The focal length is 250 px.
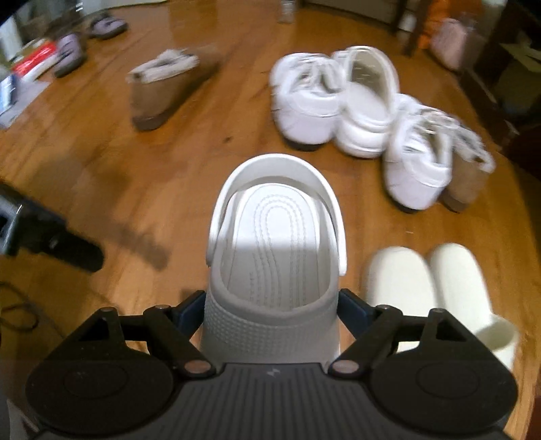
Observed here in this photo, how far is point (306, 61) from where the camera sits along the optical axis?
30.7 cm

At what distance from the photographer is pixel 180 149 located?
29.7cm

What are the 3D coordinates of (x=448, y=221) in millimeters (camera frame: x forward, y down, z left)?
(303, -16, -259)

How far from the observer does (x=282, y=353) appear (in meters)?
0.097

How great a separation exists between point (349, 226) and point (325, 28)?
73.1cm

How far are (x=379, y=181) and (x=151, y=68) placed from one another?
1.204ft

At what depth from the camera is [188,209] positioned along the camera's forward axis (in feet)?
0.860

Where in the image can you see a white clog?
[274, 237]

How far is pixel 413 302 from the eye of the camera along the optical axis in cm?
22.0

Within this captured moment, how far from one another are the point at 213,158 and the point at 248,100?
0.449 ft

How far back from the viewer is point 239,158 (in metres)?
0.299

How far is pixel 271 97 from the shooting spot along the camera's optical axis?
365mm

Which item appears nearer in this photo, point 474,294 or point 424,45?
point 474,294

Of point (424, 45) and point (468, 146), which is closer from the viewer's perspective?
point (468, 146)

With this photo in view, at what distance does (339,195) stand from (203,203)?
15.9 cm

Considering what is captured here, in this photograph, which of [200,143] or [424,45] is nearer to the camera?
[200,143]

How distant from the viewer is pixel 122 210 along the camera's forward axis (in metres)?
0.252

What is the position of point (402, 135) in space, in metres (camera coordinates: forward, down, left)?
(0.285, -0.129, -0.174)

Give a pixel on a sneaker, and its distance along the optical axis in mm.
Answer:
[416, 162], 258 mm
